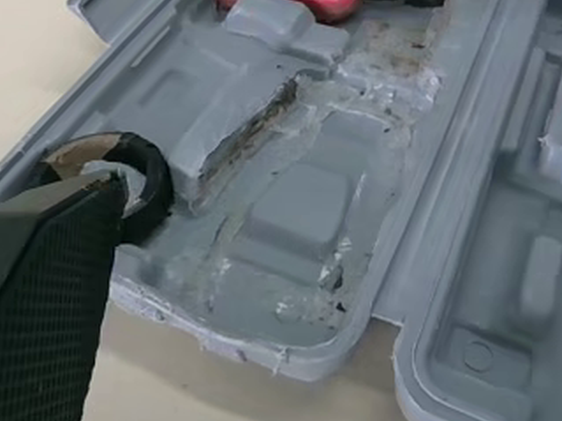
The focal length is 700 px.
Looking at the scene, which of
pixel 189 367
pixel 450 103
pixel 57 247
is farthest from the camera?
pixel 450 103

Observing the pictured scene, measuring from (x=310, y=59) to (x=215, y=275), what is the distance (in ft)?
0.31

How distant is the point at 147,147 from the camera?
0.723ft

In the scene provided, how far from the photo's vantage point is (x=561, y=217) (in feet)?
0.67

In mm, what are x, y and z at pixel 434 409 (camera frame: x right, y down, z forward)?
(34, 44, 159)

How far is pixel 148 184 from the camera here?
0.21 m

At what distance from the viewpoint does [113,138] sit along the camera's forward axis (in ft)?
0.73

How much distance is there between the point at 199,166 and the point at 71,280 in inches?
5.30

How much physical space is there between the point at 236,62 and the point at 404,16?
7.1 centimetres

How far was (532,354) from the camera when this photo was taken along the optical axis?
0.591 ft

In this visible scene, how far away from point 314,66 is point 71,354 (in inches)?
7.28

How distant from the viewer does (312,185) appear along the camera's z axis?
218 millimetres

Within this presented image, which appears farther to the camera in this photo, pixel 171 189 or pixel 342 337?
pixel 171 189

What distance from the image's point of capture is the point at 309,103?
24.1cm

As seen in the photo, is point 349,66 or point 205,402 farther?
point 349,66

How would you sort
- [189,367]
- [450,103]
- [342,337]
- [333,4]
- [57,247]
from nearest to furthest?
1. [57,247]
2. [342,337]
3. [189,367]
4. [450,103]
5. [333,4]

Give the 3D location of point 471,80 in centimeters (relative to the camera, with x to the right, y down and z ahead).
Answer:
(6.5, -4.5, 23.2)

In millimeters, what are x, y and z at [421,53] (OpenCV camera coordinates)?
(52, -59, 253)

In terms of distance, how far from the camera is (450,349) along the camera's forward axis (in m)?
0.18

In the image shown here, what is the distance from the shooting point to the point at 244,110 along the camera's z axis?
0.23 meters

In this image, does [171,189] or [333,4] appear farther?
[333,4]

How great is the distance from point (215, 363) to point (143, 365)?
2.0 centimetres

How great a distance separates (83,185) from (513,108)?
17.1 cm
